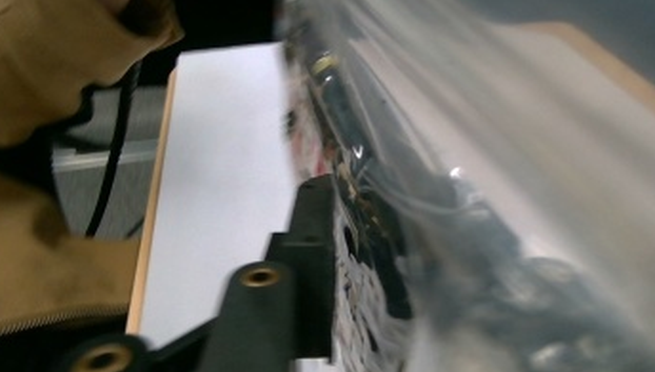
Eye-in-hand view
Is the spot at pixel <8, 357> in front of the spot at pixel <265, 287>, as seen from the camera? Return a boolean.
false
Note to self: check how much farther the spot at pixel <187, 73> is from the camera than the spot at pixel <210, 338>. (in cm) Round it.
around 45 centimetres
How far into the scene is the spot at pixel <288, 323>, counting from the camera in cm? Round it.
around 6 centimetres
